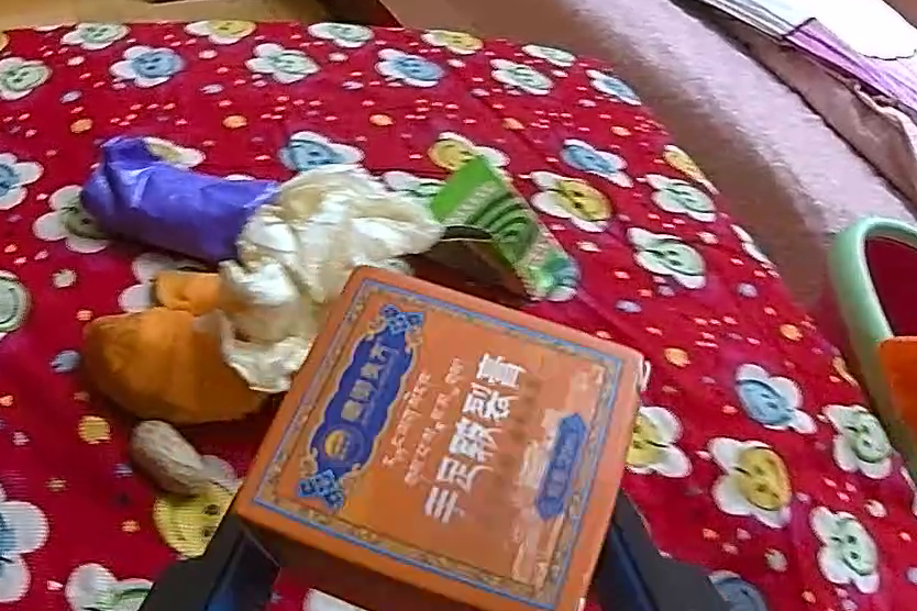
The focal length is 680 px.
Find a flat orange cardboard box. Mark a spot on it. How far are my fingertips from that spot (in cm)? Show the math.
Where the fingertips would meet: at (439, 502), depth ~ 13.1 cm
Flat orange cardboard box: at (450, 464), depth ~ 8.7 cm
Ahead = object depth - fingertip depth = 8.7 - 13.1 = -4.4 cm
Right of the fingertips ~ 0.2 cm
Down from the fingertips ~ -1.7 cm
Total distance = sqrt(ahead**2 + right**2 + down**2) = sqrt((-4.4)**2 + 0.2**2 + (-1.7)**2) = 4.7 cm
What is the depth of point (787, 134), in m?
0.75
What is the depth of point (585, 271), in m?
0.29
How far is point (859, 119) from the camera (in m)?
0.76
